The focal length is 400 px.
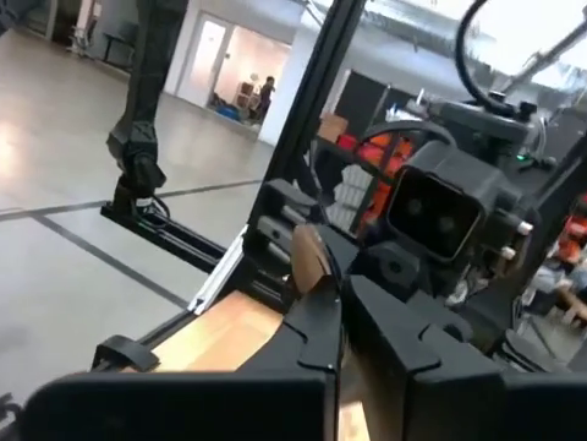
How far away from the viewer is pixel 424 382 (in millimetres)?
54

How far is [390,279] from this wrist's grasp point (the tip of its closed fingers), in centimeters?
9.9

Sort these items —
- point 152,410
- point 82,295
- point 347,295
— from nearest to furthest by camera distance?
1. point 152,410
2. point 347,295
3. point 82,295

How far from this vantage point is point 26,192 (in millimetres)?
2502

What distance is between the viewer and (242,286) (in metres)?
0.616

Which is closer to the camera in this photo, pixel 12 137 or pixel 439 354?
pixel 439 354

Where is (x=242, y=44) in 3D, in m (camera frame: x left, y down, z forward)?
(0.675, -2.346, 5.285)

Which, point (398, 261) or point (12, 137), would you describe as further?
point (12, 137)

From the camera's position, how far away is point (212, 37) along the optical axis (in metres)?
5.304

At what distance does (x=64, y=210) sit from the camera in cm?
249.3

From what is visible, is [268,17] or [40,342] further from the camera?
[268,17]

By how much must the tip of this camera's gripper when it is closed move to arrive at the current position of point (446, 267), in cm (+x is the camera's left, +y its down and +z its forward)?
(-6.7, 0.6, 9.5)

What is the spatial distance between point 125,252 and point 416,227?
93.73 inches

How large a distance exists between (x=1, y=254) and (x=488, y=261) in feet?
7.349

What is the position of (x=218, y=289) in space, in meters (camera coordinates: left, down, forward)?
(0.107, 0.098, 0.564)

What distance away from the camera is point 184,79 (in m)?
5.485

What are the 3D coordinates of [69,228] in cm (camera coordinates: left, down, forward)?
(130.6, 4.6, 231.9)

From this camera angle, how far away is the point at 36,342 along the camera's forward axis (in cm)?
149.0

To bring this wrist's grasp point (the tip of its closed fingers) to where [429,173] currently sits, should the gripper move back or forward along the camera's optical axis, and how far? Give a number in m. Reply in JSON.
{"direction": "forward", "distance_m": 0.083}

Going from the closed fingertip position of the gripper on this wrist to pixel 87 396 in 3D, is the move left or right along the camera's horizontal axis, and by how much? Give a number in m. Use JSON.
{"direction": "left", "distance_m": 0.032}

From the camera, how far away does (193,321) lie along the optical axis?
524mm

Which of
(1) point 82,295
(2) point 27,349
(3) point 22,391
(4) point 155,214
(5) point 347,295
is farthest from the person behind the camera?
(1) point 82,295

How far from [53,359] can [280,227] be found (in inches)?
62.03

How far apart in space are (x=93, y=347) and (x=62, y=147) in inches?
99.22

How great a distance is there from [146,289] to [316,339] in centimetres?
217.7

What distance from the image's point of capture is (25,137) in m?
3.316

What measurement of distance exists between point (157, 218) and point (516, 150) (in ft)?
1.972
